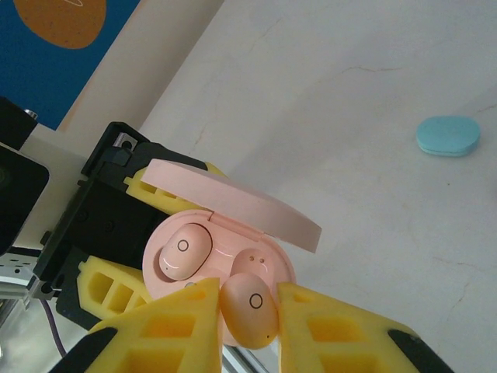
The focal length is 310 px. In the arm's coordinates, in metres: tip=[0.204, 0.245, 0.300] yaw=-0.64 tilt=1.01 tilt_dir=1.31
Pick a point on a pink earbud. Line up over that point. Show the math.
Pink earbud: pixel (189, 246)
Where the gripper would land: (251, 295)
Error right in the image ≈ -0.022 m
Error up in the image ≈ 0.016 m
Image right, in the arm's axes = (cos(yaw), sin(yaw)) = (cos(-0.64), sin(-0.64)) = (0.802, -0.597)
Image up, in the arm's axes = (-sin(yaw), cos(yaw)) = (0.597, 0.802)
Move = error right × image right + error up × image up = -0.022 × (0.802, -0.597) + 0.016 × (0.597, 0.802) = (-0.008, 0.026) m
New position = tip + move = (0.204, 0.245) + (-0.008, 0.026) = (0.196, 0.271) m
Length of the move = √((-0.008)² + 0.026²) = 0.027 m
Lined up to begin with (within 0.02 m)? 0.027 ≥ 0.02, so no
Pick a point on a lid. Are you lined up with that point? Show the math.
Lid: pixel (210, 190)
Where the gripper would land: (251, 295)
Error right in the image ≈ -0.002 m
Error up in the image ≈ 0.028 m
Image right, in the arm's axes = (cos(yaw), sin(yaw)) = (cos(-0.64), sin(-0.64)) = (0.802, -0.597)
Image up, in the arm's axes = (-sin(yaw), cos(yaw)) = (0.597, 0.802)
Move = error right × image right + error up × image up = -0.002 × (0.802, -0.597) + 0.028 × (0.597, 0.802) = (0.015, 0.024) m
New position = tip + move = (0.204, 0.245) + (0.015, 0.024) = (0.219, 0.269) m
Length of the move = √(0.015² + 0.024²) = 0.028 m
Lined up (within 0.02 m)? 0.028 ≥ 0.02, so no
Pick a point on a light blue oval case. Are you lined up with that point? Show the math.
Light blue oval case: pixel (447, 136)
Where the gripper would land: (251, 295)
Error right in the image ≈ 0.096 m
Error up in the image ≈ 0.180 m
Image right, in the arm's axes = (cos(yaw), sin(yaw)) = (cos(-0.64), sin(-0.64)) = (0.802, -0.597)
Image up, in the arm's axes = (-sin(yaw), cos(yaw)) = (0.597, 0.802)
Move = error right × image right + error up × image up = 0.096 × (0.802, -0.597) + 0.180 × (0.597, 0.802) = (0.184, 0.087) m
New position = tip + move = (0.204, 0.245) + (0.184, 0.087) = (0.388, 0.332) m
Length of the move = √(0.184² + 0.087²) = 0.204 m
Lined up (within 0.02 m)? 0.204 ≥ 0.02, so no
